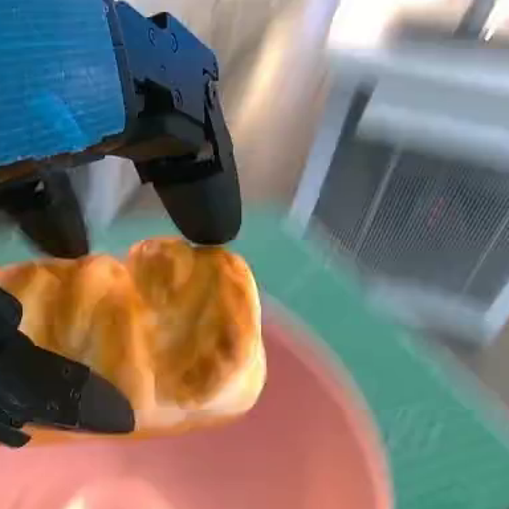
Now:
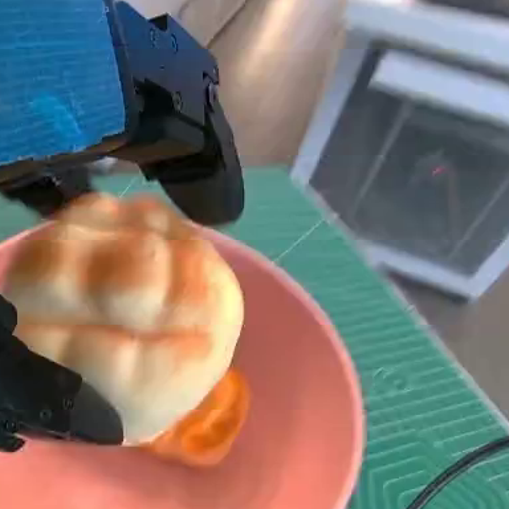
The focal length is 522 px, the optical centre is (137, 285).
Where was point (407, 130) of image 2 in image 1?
[401, 171]
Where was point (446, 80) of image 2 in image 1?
[434, 119]
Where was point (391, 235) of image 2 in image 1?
[396, 277]
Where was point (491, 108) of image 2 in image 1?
[483, 144]
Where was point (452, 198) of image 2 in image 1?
[454, 236]
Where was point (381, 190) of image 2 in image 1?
[380, 232]
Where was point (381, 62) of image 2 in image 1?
[367, 106]
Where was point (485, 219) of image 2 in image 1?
[491, 256]
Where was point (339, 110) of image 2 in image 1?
[331, 156]
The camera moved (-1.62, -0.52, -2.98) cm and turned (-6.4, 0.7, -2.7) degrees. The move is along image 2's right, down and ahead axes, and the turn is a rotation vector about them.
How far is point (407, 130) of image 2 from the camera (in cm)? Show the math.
Same point in image 1: (401, 171)
Lens distortion: small
With the camera's turn undone = (401, 171) rotated by (6.4, -0.7, 2.7) degrees = (407, 122)
Disparity in y = 122 - 130 = -8 px, too small to triangulate
Depth ~ 105.9 cm
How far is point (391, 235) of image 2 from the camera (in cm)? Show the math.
Same point in image 1: (396, 277)
Lens distortion: small
With the camera's turn undone = (396, 277) rotated by (6.4, -0.7, 2.7) degrees = (391, 231)
Disparity in y = 231 - 235 = -4 px, too small to triangulate
Depth ~ 123.3 cm
